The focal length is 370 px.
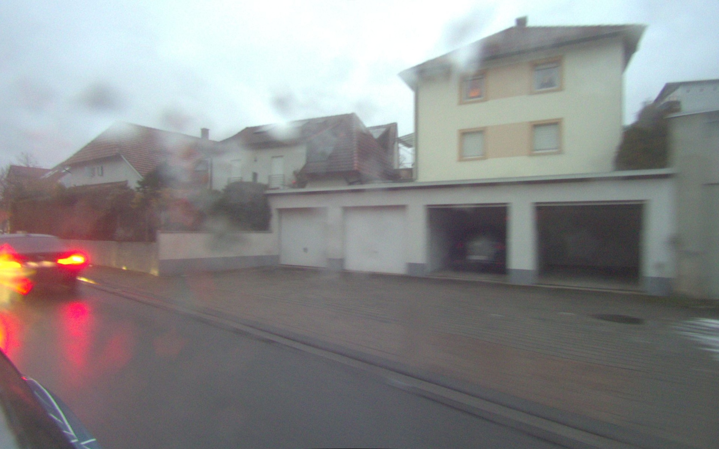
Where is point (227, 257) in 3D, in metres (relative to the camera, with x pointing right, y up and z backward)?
(-4.32, -1.15, -12.73)

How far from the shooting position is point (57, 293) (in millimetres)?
7658

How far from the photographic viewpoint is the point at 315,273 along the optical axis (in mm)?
12902

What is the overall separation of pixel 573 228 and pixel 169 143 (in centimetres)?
3413

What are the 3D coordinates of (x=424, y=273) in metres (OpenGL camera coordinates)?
(2.08, -1.44, -10.95)

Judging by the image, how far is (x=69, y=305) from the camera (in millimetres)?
7791

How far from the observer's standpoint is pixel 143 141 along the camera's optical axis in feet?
108

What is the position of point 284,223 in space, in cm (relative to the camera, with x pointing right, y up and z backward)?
(-263, -2, -1406)

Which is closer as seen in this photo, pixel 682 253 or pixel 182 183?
pixel 682 253

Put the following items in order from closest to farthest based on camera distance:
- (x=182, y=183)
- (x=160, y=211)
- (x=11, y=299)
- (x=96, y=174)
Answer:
(x=11, y=299) → (x=160, y=211) → (x=182, y=183) → (x=96, y=174)

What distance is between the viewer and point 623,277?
1143 centimetres

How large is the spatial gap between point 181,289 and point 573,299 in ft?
35.3

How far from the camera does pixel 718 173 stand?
7855 mm

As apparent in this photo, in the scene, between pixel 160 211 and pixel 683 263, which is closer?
pixel 683 263

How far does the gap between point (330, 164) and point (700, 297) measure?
16.9 metres

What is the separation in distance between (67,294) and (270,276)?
204 inches

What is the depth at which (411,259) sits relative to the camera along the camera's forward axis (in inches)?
440

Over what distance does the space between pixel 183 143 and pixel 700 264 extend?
126 feet

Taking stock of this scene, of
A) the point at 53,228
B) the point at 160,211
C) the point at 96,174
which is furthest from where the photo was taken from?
the point at 96,174

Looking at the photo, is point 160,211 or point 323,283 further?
point 160,211

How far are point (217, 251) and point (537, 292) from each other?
31.8 ft

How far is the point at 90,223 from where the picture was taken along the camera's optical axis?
15376 mm

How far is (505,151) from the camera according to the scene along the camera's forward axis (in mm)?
18124
